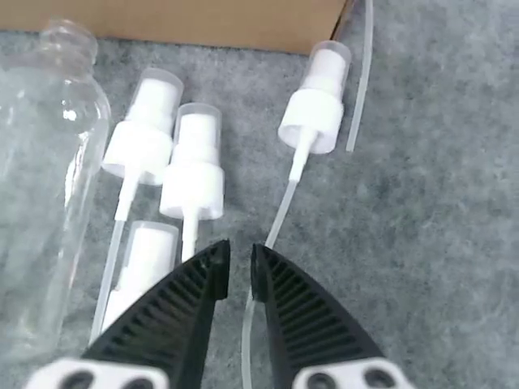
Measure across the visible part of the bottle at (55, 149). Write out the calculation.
Real size ≈ 13.2 cm
Opposite edges: (55, 21), (55, 347)
Size in the image = 347 − 21 = 326 px
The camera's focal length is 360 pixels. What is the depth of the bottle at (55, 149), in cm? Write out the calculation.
Distance from the camera = focal length × real size ÷ size in the image = 360 × 13.2 ÷ 326 = 14.6 cm
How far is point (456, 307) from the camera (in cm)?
14.6
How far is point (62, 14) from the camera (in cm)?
15.1
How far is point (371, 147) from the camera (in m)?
0.156
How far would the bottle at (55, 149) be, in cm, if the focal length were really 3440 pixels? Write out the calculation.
Distance from the camera = focal length × real size ÷ size in the image = 3440 × 13.2 ÷ 326 = 139.3 cm
